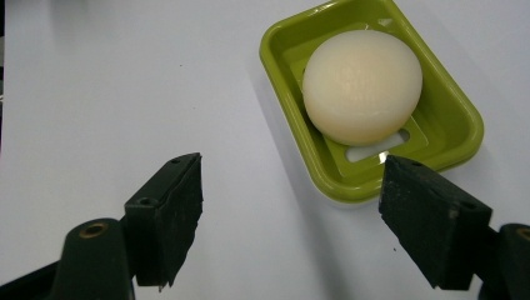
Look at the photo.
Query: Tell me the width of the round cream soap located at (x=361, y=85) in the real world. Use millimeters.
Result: About 66 millimeters across.
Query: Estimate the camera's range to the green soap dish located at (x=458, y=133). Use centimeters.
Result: Its depth is about 14.9 centimeters.
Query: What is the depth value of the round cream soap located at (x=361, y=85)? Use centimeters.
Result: I'd estimate 14.3 centimeters.
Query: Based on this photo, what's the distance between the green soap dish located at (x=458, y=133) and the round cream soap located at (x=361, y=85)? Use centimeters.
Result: Around 6.1 centimeters, point to point.
